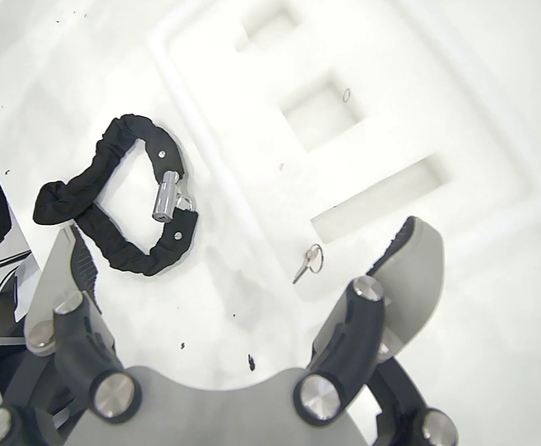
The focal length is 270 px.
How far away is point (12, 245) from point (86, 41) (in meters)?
0.67

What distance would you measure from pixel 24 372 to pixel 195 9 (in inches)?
11.40

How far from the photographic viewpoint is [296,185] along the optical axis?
0.23 m

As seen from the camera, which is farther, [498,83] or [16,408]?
[498,83]

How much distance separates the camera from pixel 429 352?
0.800 ft

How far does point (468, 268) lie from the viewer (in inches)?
9.38

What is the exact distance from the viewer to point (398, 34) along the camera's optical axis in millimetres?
216

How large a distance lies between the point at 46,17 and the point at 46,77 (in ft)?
0.31

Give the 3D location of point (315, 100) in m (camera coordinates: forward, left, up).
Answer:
(0.230, -0.036, 0.102)

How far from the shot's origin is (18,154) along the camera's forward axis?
0.32m

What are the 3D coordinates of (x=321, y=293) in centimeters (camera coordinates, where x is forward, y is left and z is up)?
(22.1, -3.7, -5.5)

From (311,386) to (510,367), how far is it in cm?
26.5

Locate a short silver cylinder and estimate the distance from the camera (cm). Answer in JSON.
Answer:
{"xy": [164, 199], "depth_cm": 23.7}

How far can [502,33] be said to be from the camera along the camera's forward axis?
0.752 ft

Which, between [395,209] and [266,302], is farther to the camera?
[266,302]

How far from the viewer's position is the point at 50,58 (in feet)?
1.02

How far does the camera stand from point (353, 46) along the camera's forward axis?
0.22 m

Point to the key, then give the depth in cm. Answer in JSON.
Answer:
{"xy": [307, 262], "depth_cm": 22.5}
